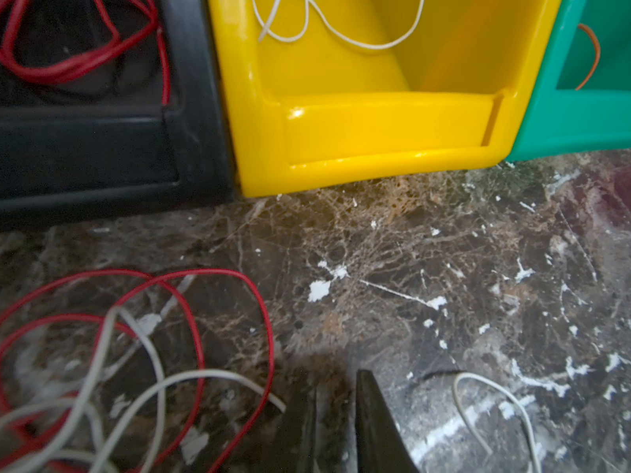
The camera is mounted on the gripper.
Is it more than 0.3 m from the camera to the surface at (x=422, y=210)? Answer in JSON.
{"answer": false}

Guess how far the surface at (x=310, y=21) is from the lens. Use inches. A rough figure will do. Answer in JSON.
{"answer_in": 6}

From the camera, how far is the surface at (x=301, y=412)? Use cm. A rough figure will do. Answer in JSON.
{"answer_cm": 7}

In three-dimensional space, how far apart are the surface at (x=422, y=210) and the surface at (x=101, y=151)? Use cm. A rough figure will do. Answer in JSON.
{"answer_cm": 13}

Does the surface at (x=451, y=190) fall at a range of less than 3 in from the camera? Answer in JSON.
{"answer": false}

